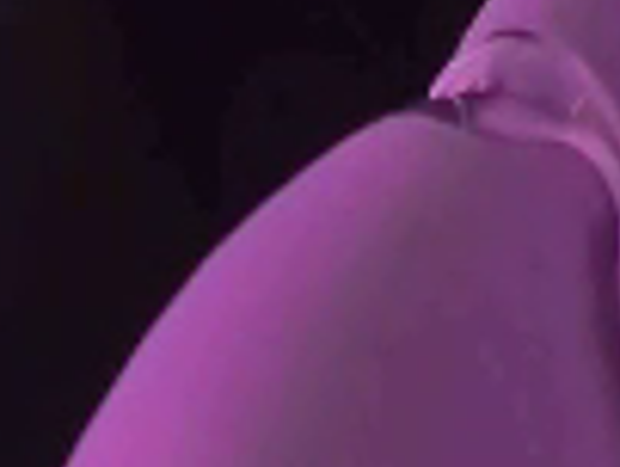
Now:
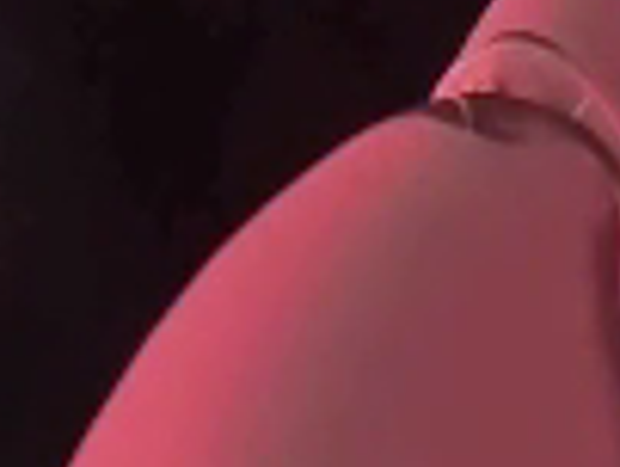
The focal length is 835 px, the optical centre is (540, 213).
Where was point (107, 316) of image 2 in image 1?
[127, 249]
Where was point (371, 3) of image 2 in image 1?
out of view
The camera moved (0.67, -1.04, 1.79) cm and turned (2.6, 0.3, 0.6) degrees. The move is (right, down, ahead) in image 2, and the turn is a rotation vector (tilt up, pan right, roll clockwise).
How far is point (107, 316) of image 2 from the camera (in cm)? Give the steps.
Match in image 1: (127, 249)
Lens distortion: too large to triangulate
Estimated depth ≈ 66.6 cm
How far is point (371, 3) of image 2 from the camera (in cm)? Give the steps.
Match in image 1: out of view, so can't triangulate
Estimated depth ≈ 68.0 cm
